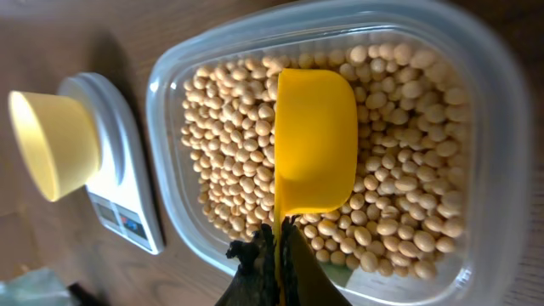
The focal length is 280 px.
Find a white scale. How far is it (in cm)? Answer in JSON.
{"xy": [117, 186], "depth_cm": 32.0}
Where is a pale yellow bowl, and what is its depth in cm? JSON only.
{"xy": [53, 126], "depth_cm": 25.6}
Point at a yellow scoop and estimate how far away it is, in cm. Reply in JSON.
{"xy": [316, 111], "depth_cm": 10.0}
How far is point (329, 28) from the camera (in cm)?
9.0
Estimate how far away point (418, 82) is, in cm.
9.7
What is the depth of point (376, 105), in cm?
10.9
